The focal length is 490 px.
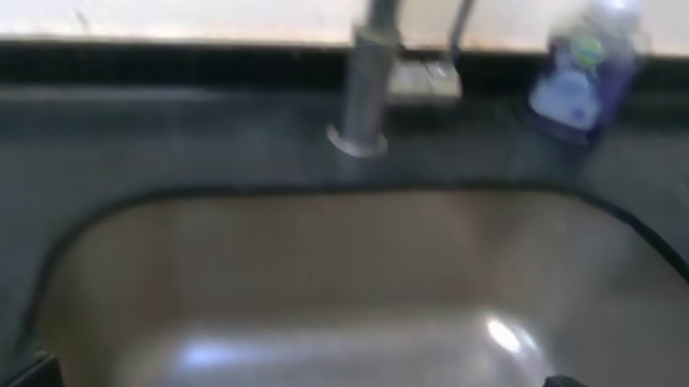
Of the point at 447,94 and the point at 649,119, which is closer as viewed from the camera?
the point at 447,94

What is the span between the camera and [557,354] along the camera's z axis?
17.94 inches

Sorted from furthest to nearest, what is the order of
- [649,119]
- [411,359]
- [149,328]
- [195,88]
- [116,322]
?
[649,119] → [411,359] → [195,88] → [149,328] → [116,322]

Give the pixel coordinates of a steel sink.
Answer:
[316,319]

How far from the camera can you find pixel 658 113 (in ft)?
1.803

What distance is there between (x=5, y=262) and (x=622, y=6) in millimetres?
482

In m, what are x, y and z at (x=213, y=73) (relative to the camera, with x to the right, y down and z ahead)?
(-0.118, -0.107, 0.433)

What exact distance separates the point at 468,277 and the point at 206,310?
0.246 meters

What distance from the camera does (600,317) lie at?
0.417m

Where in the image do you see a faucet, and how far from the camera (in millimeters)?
(371, 51), 359 millimeters

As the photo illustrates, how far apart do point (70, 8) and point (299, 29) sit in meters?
0.191

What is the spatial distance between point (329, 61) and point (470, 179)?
167 mm

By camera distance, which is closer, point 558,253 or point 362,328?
point 558,253

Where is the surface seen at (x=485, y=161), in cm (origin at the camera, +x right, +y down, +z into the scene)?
(11.8, -2.6, 42.6)

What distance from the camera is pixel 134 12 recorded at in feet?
1.307

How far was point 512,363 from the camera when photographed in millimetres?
480

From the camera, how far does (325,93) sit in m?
0.469

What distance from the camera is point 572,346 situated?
442 millimetres

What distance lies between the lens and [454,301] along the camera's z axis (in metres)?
0.489

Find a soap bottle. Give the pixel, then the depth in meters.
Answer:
[584, 69], 0.435 meters
